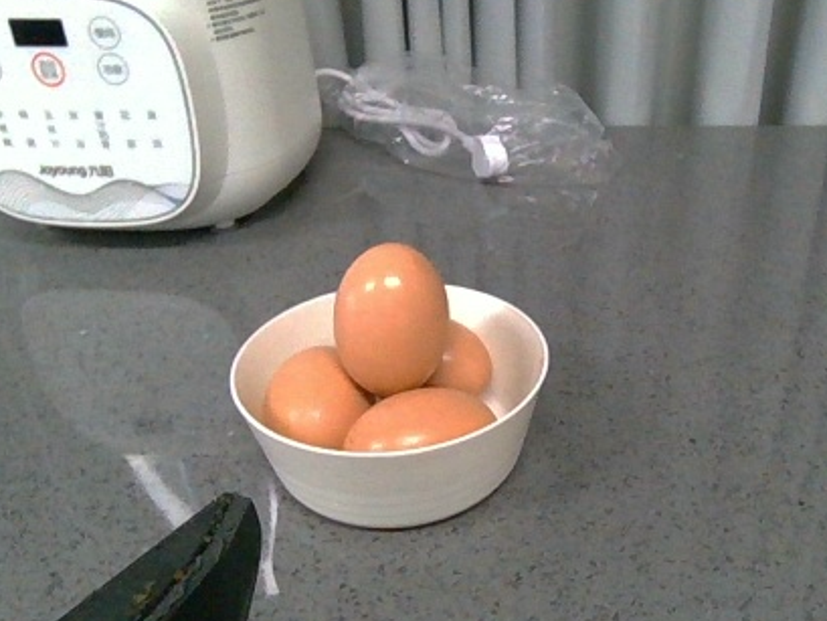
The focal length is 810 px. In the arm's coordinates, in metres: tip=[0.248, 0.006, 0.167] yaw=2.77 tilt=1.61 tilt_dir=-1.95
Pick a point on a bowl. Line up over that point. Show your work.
Bowl: at (421, 478)
Spot straight below the gripper: below the image
Gap right in the image: about -0.037 m
Gap up in the image: about 0.133 m
Image right, in the arm's axes = (cos(yaw), sin(yaw)) = (cos(2.77), sin(2.77)) = (-0.932, 0.363)
Image up, in the arm's axes = (-sin(yaw), cos(yaw)) = (-0.363, -0.932)
Move = gap right * image right + gap up * image up = -0.037 * (-0.932, 0.363) + 0.133 * (-0.363, -0.932) = (-0.014, -0.137) m
Target = tip + move = (0.248, 0.006) + (-0.014, -0.137) = (0.234, -0.131) m
Length of the move = sqrt((-0.014)^2 + (-0.137)^2) = 0.138 m
Lined up already (within 0.02 m)? 0.138 >= 0.02, so no
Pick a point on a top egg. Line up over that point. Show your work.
Top egg: at (393, 316)
Spot straight below the gripper: below the image
Gap right in the image: about -0.047 m
Gap up in the image: about 0.172 m
Image right, in the arm's axes = (cos(yaw), sin(yaw)) = (cos(2.77), sin(2.77)) = (-0.932, 0.363)
Image up, in the arm's axes = (-sin(yaw), cos(yaw)) = (-0.363, -0.932)
Move = gap right * image right + gap up * image up = -0.047 * (-0.932, 0.363) + 0.172 * (-0.363, -0.932) = (-0.019, -0.177) m
Target = tip + move = (0.248, 0.006) + (-0.019, -0.177) = (0.229, -0.171) m
Length of the move = sqrt((-0.019)^2 + (-0.177)^2) = 0.178 m
Lined up already (within 0.02 m)? 0.178 >= 0.02, so no
